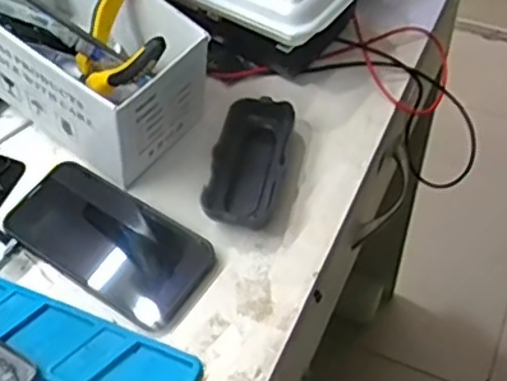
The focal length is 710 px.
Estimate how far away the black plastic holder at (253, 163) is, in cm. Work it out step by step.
Edge pixels: (265, 96), (232, 225)
Actual span across the view ≈ 10.1 cm
Span in pixels = sqrt((265 - 232)^2 + (225 - 96)^2) = 133 px
Depth = focal length * actual span / span in pixels = 710 * 10.1 / 133 = 53.9 cm
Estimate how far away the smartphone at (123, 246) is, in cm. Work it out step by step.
Edge pixels: (30, 190), (189, 296)
Actual span across the view ≈ 13.8 cm
Span in pixels = sqrt((189 - 30)^2 + (296 - 190)^2) = 191 px
Depth = focal length * actual span / span in pixels = 710 * 13.8 / 191 = 51.3 cm
